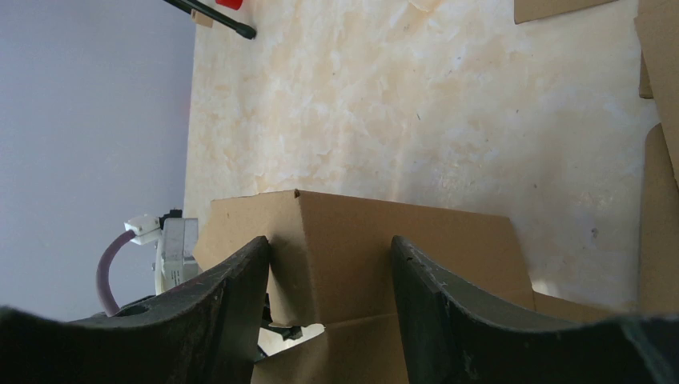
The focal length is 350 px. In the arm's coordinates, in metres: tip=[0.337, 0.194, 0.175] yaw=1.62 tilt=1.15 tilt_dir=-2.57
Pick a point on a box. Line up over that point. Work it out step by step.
Box: at (328, 232)
Where the gripper would land: (330, 242)
Gap right in the picture: about 0.012 m
Gap up in the picture: about 0.005 m
Picture right, in the arm's axes = (cos(yaw), sin(yaw)) = (cos(1.62), sin(1.62)) = (-0.049, 0.999)
Picture up, in the arm's axes = (-sin(yaw), cos(yaw)) = (-0.999, -0.049)
Move = gap right * picture right + gap up * picture up = 0.012 * (-0.049, 0.999) + 0.005 * (-0.999, -0.049) = (-0.006, 0.012) m
Target = tip + move = (0.337, 0.194) + (-0.006, 0.012) = (0.331, 0.206) m
Distance to move = sqrt((-0.006)^2 + 0.012^2) = 0.013 m
Lined up already (within 0.02 m)? 0.013 < 0.02, so yes
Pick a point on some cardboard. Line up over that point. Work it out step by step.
Cardboard: at (658, 260)
Where the gripper would land: (330, 242)
Gap right in the picture: about 0.091 m
Gap up in the picture: about -0.013 m
Picture right, in the arm's axes = (cos(yaw), sin(yaw)) = (cos(1.62), sin(1.62)) = (-0.049, 0.999)
Picture up, in the arm's axes = (-sin(yaw), cos(yaw)) = (-0.999, -0.049)
Move = gap right * picture right + gap up * picture up = 0.091 * (-0.049, 0.999) + (-0.013) * (-0.999, -0.049) = (0.009, 0.092) m
Target = tip + move = (0.337, 0.194) + (0.009, 0.092) = (0.346, 0.286) m
Distance to move = sqrt(0.009^2 + 0.092^2) = 0.092 m
Lined up already (within 0.02 m)? 0.092 >= 0.02, so no
